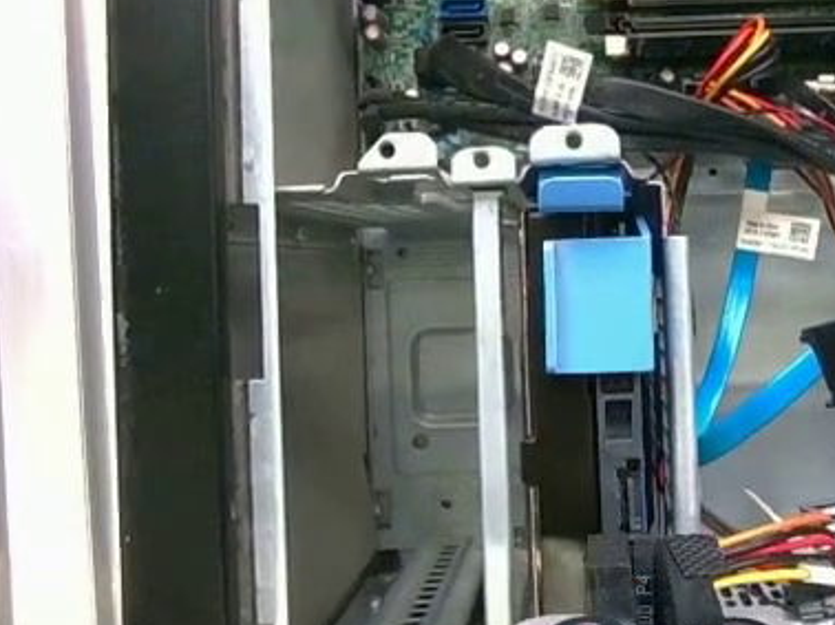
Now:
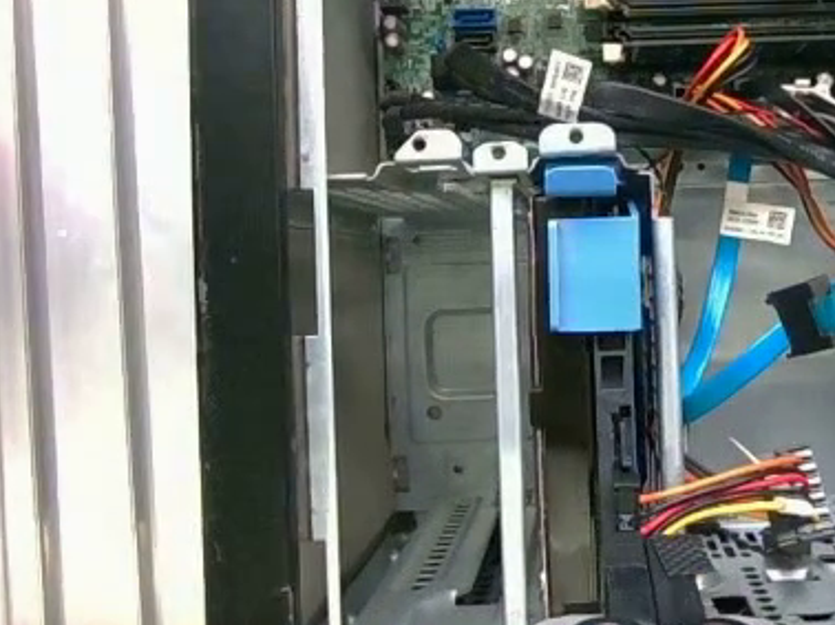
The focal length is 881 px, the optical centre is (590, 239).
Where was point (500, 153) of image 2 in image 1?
[483, 160]
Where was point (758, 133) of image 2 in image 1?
[779, 135]
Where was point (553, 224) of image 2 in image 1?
[549, 245]
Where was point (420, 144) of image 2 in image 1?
[389, 151]
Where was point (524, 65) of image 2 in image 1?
[518, 59]
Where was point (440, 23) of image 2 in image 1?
[426, 13]
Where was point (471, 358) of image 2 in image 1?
[461, 382]
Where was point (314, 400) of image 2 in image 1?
[259, 458]
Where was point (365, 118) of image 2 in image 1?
[343, 118]
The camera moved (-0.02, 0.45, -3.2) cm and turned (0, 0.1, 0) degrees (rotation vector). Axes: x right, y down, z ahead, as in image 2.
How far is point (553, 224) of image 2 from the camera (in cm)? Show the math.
Same point in image 1: (549, 245)
Lens distortion: small
Corrected for the turn = (549, 245) rotated by (0, -0.1, 0) degrees = (547, 245)
Parallax in y = 245 − 224 = 21 px
Pixels from centre = 245 − 239 = 6 px
Depth = (focal length × move down − pixels from centre × move ahead) ÷ parallax = (881 × 0.45 − 6 × (-3.2)) ÷ 21 = (396.45 − (-19.2)) ÷ 21 = 415.65 ÷ 21 = 19.8 cm
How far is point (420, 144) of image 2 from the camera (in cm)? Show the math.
Same point in image 1: (389, 151)
Lens distortion: small
Corrected for the turn = (389, 151) rotated by (0, -0.1, 0) degrees = (387, 151)
Parallax in x = 387 − 420 = -33 px
Pixels from centre = 387 − 590 = -203 px
Depth = (focal length × move right − pixels from centre × move ahead) ÷ parallax = (881 × (-0.02) − (-203) × (-3.2)) ÷ (-33) = (-17.62 − 649.6) ÷ (-33) = -667.22 ÷ (-33) = 20.2 cm
